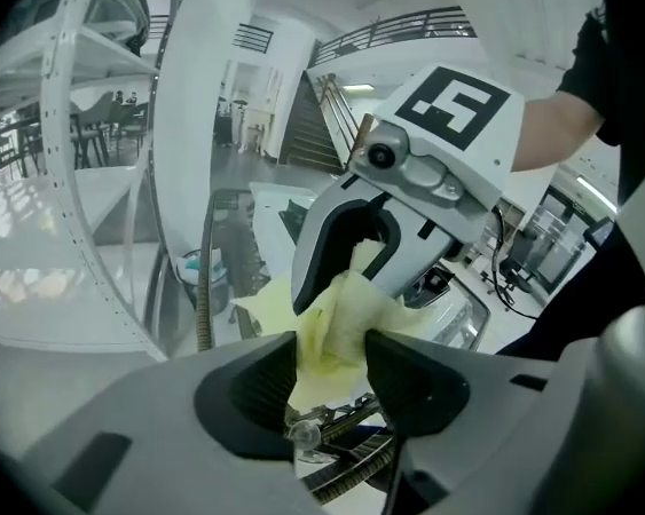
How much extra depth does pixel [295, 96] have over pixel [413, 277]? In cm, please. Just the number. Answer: 175
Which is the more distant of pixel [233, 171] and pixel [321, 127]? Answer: pixel [321, 127]
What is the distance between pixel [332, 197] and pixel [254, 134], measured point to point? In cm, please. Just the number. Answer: 346
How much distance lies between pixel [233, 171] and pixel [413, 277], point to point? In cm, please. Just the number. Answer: 257
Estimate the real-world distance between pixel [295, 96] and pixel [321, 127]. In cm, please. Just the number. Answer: 151
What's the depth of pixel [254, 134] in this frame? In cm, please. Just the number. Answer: 256
